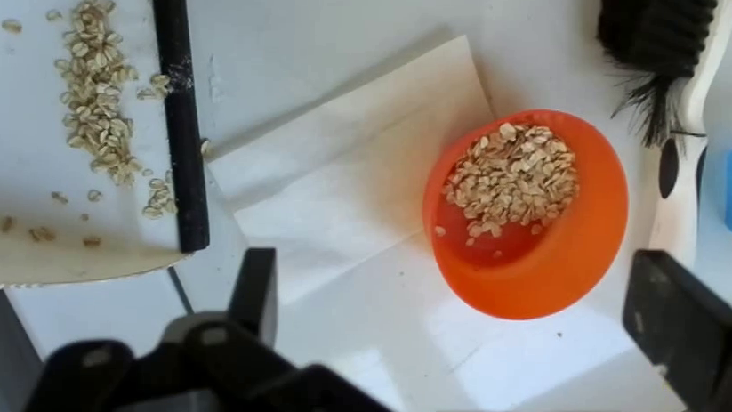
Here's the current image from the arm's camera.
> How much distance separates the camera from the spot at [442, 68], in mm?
About 396 mm from the camera.
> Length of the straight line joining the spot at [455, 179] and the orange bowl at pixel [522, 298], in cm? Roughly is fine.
That's roughly 9 cm.
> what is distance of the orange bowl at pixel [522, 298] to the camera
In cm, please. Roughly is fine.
It's roughly 41 cm from the lens.
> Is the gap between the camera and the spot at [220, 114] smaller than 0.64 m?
yes
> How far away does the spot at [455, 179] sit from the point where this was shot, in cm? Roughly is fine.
I'd estimate 41 cm.
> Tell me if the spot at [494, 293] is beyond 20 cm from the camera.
yes
